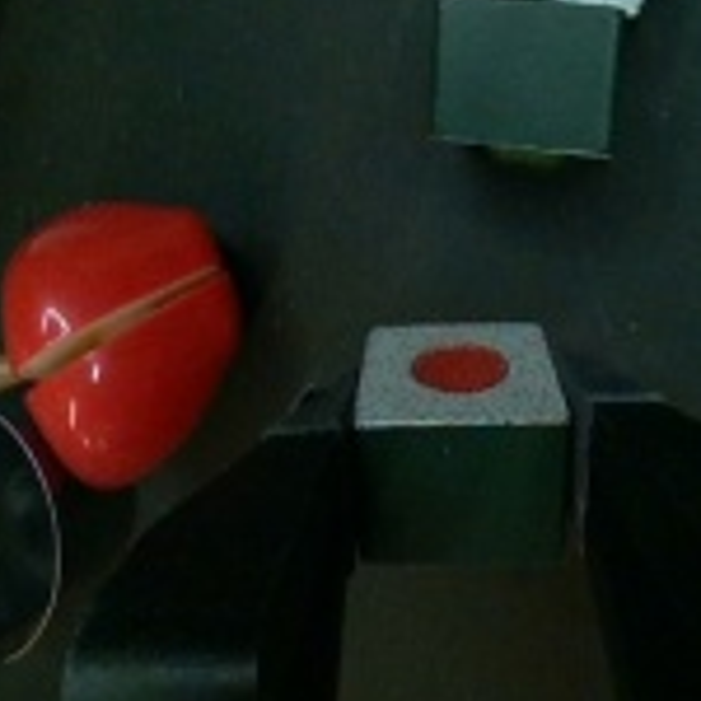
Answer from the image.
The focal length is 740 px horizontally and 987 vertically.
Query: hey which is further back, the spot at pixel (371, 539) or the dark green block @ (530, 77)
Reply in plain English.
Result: Between the spot at pixel (371, 539) and the dark green block @ (530, 77), the object deeper in the scene is the dark green block @ (530, 77).
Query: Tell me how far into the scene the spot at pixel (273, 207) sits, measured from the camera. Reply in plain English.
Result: The distance from the camera to the spot at pixel (273, 207) is 8.4 inches.
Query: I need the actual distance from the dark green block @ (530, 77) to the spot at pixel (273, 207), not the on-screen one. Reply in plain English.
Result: The straight-line distance between the dark green block @ (530, 77) and the spot at pixel (273, 207) is 3.5 inches.
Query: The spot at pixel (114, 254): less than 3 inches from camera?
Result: No
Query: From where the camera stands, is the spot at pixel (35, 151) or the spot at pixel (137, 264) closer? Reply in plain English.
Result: Of the spot at pixel (35, 151) and the spot at pixel (137, 264), the lower depth value goes to the spot at pixel (137, 264).
